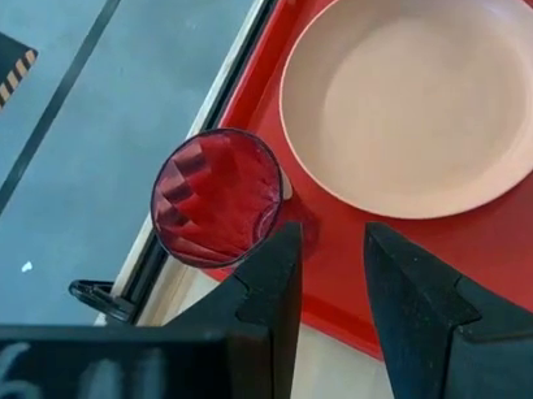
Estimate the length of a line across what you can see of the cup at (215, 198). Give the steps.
Actual size ≈ 9.0 cm
Opposite edges: (163, 245), (269, 150)
Apparent size = √((269 − 163)² + (245 − 150)²) = 142 px
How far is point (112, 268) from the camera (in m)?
1.421
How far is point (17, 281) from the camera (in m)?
1.510
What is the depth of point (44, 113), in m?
1.722
